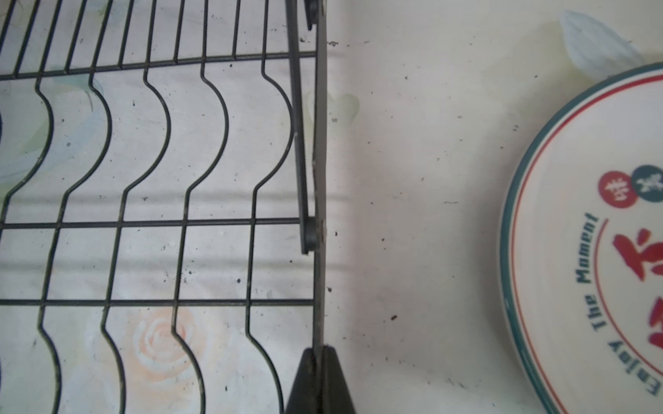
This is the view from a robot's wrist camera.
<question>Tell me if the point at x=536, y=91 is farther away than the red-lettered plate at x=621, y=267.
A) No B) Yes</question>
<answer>B</answer>
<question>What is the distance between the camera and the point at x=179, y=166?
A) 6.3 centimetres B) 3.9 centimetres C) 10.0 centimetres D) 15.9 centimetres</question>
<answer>D</answer>
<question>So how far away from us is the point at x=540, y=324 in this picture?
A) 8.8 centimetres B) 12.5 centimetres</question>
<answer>B</answer>
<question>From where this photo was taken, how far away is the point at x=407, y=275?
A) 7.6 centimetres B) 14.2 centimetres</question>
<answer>B</answer>
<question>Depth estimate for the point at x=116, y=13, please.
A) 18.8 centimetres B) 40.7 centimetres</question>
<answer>A</answer>
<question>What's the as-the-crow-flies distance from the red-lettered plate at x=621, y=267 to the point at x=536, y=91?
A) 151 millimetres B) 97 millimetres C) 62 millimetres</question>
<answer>B</answer>
